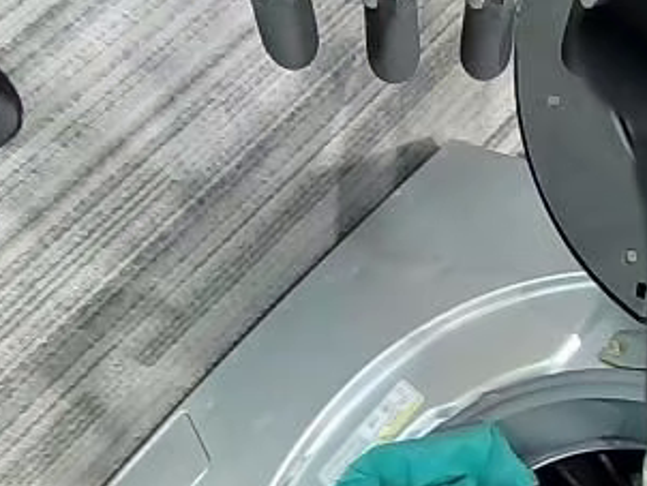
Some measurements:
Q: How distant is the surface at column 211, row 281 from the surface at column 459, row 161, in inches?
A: It comes to 10.6 inches.
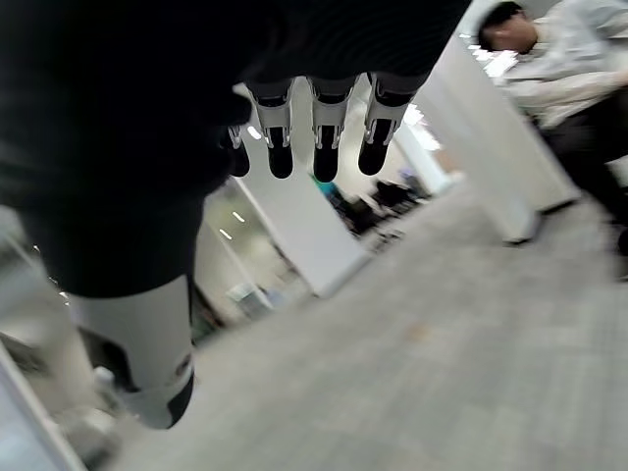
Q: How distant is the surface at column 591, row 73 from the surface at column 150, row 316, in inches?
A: It comes to 69.4 inches.
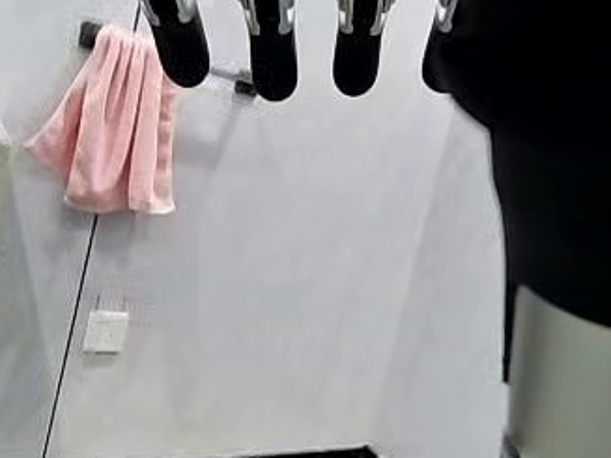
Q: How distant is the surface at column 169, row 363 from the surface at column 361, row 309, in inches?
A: It comes to 18.4 inches.
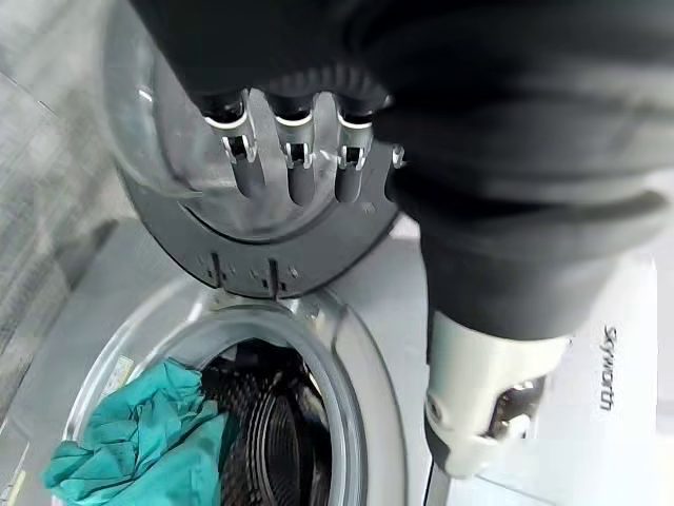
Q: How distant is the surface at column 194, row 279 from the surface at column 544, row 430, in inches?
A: It comes to 18.3 inches.
